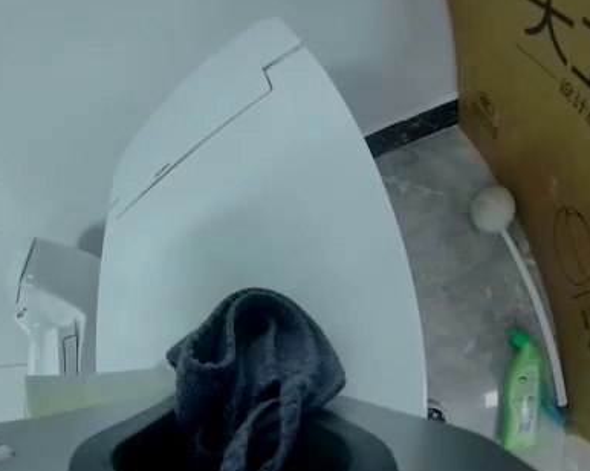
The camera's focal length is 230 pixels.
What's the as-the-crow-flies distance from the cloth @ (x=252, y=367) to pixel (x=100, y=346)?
Roughly 30.7 cm

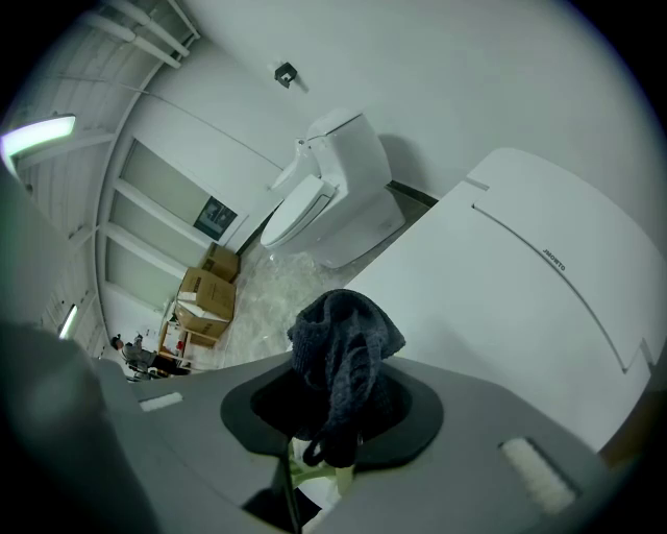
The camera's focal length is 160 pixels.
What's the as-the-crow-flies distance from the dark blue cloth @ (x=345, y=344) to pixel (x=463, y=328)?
Roughly 14.9 cm

